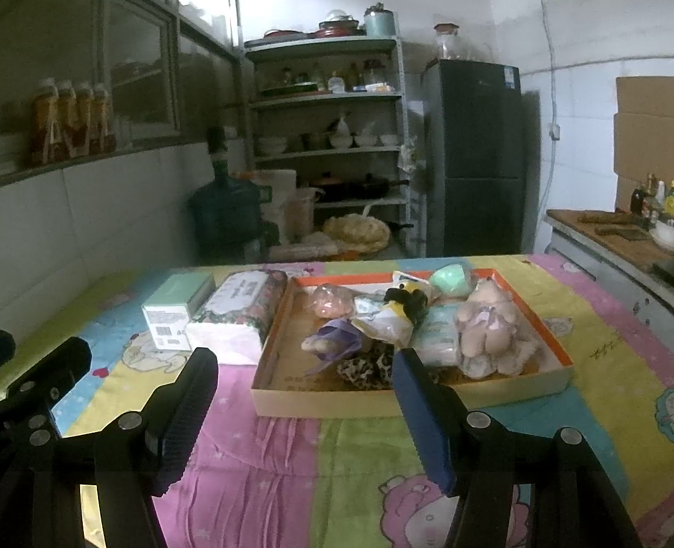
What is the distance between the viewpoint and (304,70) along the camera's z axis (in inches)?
77.79

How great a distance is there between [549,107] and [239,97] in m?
1.96

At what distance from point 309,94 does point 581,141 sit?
5.264 feet

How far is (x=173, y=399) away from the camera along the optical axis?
80 millimetres

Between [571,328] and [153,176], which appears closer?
[571,328]

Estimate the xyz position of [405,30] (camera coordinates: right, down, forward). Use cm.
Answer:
(53.4, -172.4, 188.2)

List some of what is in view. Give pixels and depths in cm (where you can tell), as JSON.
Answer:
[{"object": "bench", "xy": [601, 383]}, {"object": "mint green ball", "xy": [450, 279], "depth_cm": 37.8}, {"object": "beige plush bear", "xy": [487, 328], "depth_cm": 27.8}, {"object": "orange-rimmed cardboard tray", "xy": [368, 404], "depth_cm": 25.0}, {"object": "floral tissue pack", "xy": [238, 310], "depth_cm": 32.9}, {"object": "mint box", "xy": [176, 310], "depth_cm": 33.1}]

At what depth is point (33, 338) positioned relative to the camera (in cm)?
36.8

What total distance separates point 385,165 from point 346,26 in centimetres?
98.8

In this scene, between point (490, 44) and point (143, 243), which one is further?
point (490, 44)

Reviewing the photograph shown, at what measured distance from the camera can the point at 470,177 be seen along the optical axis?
1.81 meters

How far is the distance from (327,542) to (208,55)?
206.3 centimetres

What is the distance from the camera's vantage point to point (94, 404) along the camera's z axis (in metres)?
0.26

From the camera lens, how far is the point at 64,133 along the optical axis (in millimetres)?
448

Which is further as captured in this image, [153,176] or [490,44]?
[490,44]

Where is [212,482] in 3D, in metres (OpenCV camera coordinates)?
(-0.088, 0.155, 0.199)

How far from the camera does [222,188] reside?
1074mm

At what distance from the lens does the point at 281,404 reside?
10.05 inches
